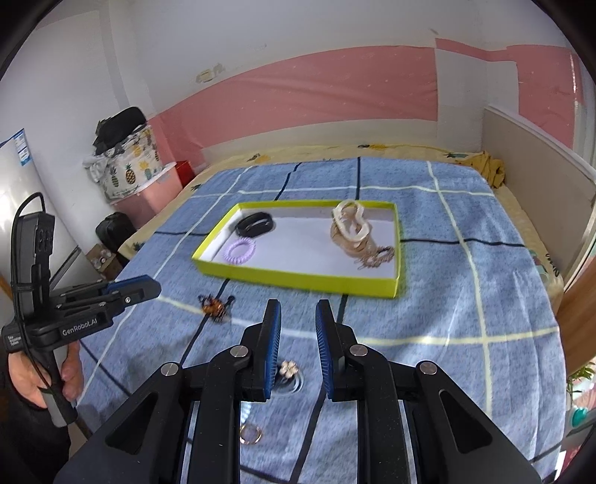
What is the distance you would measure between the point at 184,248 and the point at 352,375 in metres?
0.401

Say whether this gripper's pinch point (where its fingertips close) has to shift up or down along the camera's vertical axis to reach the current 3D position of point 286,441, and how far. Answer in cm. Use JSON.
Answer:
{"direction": "down", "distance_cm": 12.8}

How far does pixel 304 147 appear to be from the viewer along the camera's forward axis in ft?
4.636

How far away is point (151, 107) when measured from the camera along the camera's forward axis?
1.396m

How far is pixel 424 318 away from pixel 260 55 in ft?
5.113

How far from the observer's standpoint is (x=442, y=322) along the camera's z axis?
195mm

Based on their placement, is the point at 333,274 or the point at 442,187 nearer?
the point at 333,274

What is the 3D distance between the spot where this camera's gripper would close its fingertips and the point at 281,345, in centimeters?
11.5

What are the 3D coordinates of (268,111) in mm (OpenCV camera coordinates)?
(-182, -909, 1297)

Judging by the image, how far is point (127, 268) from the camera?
393mm

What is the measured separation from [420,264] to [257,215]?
0.277m

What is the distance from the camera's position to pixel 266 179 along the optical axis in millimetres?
546

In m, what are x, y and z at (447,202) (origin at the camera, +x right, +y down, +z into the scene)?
(0.276, -0.088, 0.348)

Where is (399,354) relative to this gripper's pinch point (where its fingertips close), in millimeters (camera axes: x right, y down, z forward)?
(97, 63, 58)

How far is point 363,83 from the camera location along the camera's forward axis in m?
1.006

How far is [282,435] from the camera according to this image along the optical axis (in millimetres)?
151

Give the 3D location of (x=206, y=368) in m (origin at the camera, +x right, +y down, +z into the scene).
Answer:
(-0.033, 0.044, 0.072)

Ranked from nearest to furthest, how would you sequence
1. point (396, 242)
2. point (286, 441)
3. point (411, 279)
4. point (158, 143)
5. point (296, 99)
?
1. point (286, 441)
2. point (411, 279)
3. point (396, 242)
4. point (296, 99)
5. point (158, 143)

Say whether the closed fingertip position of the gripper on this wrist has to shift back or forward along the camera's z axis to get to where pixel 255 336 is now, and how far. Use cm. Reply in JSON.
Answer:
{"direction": "back", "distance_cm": 4.0}

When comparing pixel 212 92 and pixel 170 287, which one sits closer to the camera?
pixel 170 287

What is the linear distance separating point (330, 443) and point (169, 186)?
1.642 meters

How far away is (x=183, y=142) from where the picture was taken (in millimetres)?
1632

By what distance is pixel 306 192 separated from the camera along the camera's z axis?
1.498 feet

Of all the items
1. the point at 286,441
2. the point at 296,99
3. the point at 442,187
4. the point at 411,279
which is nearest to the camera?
the point at 286,441

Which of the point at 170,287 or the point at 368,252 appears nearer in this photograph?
the point at 368,252

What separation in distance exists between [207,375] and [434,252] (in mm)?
303

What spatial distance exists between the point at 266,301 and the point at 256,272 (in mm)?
36
